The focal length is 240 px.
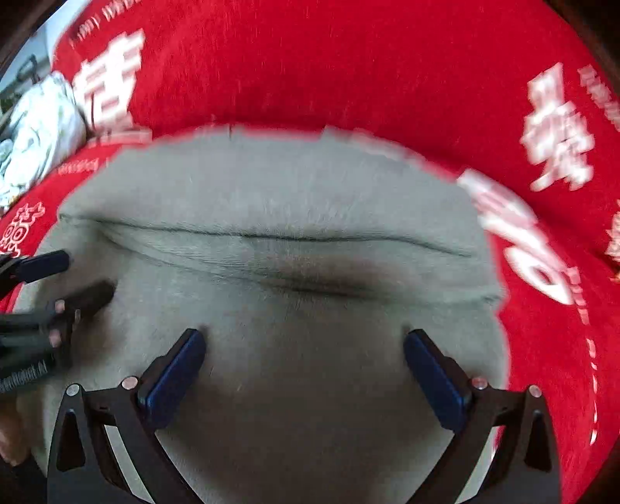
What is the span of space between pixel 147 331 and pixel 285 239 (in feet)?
0.33

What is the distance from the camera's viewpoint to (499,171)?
8.86 inches

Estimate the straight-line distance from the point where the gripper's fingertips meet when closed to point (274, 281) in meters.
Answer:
0.03

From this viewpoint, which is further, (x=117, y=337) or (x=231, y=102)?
(x=231, y=102)

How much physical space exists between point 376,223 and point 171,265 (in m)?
0.14

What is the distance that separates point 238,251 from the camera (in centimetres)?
13.9

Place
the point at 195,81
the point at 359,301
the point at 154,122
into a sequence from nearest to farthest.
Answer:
the point at 359,301, the point at 195,81, the point at 154,122

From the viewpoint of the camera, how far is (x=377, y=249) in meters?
0.14

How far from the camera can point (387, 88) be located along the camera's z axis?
0.680 feet

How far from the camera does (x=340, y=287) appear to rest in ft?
0.42

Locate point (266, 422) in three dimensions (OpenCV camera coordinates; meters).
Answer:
(-0.017, 0.070, 0.089)

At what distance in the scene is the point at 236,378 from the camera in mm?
100

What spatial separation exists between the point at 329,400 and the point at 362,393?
1.6 centimetres

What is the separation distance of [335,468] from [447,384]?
6.2cm

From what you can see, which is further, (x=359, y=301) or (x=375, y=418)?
(x=359, y=301)

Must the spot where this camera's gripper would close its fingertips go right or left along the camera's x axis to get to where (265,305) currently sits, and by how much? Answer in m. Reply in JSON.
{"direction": "left", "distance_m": 0.021}

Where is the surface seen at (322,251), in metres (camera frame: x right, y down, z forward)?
(0.011, -0.008, 0.140)

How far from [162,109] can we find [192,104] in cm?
7.3

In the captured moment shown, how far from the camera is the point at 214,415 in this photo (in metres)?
0.09

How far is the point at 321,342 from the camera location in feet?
0.37

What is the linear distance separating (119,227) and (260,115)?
0.805 feet

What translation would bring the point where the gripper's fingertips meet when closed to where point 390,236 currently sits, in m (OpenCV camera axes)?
(0.056, -0.055, 0.019)

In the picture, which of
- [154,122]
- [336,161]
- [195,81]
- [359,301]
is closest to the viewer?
[359,301]

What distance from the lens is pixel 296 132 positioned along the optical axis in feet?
0.96

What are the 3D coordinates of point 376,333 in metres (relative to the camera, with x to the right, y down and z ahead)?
(0.037, 0.035, 0.115)

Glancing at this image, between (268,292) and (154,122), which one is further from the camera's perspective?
(154,122)

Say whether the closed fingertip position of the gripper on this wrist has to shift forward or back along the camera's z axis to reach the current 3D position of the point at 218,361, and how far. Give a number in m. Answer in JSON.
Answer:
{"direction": "back", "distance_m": 0.025}
